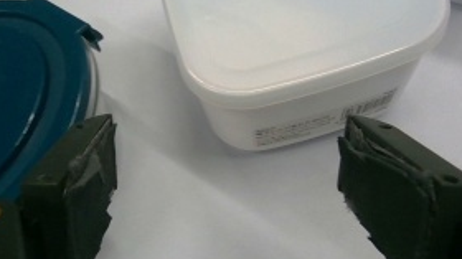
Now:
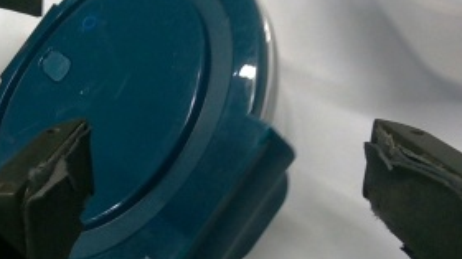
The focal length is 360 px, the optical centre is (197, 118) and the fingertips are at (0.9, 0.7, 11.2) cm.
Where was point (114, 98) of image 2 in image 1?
out of view
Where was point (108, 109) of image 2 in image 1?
out of view
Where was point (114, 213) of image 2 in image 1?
out of view
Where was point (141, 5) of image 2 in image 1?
[0, 46]
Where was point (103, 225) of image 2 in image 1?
out of view
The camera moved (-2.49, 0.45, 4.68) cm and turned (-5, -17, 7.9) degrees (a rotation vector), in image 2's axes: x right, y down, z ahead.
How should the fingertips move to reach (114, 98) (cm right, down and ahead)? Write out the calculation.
Match in image 1: out of view, so can't triangulate
Depth ≈ 13.5 cm
Right of the camera = (x - centre x) · depth / focal length = (114 - 197) · 13.5 / 360 = -3.1 cm
Down from the camera = (y - centre y) · depth / focal length = (98 - 118) · 13.5 / 360 = -0.8 cm
From the fingertips = (right, down, depth) - fingertips = (-3.1, -0.8, 13.5) - (0.9, 0.7, 11.2) = (-4.0, -1.5, 2.3) cm
Between the fingers? no
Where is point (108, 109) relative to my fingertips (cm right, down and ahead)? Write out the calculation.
Match in image 1: out of view, so can't triangulate
Depth ≈ 13.5 cm
Right of the camera = (x - centre x) · depth / focal length = (108 - 197) · 13.5 / 360 = -3.3 cm
Down from the camera = (y - centre y) · depth / focal length = (109 - 118) · 13.5 / 360 = -0.3 cm
From the fingertips = (right, down, depth) - fingertips = (-3.3, -0.3, 13.5) - (0.9, 0.7, 11.2) = (-4.2, -1.0, 2.3) cm
Between the fingers? no
